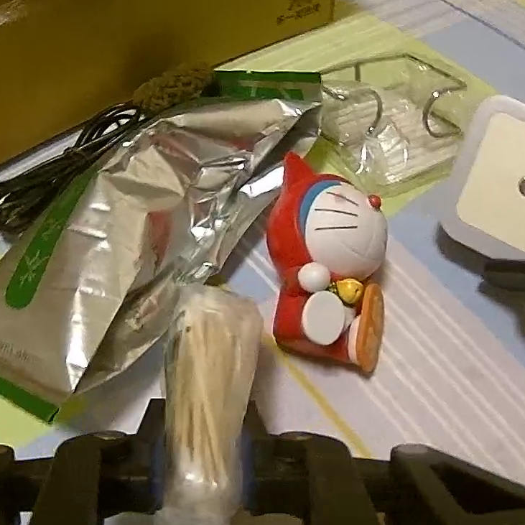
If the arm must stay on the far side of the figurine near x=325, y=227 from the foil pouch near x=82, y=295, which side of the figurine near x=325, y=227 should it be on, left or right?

right

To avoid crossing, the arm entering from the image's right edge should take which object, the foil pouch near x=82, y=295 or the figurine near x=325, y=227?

the figurine

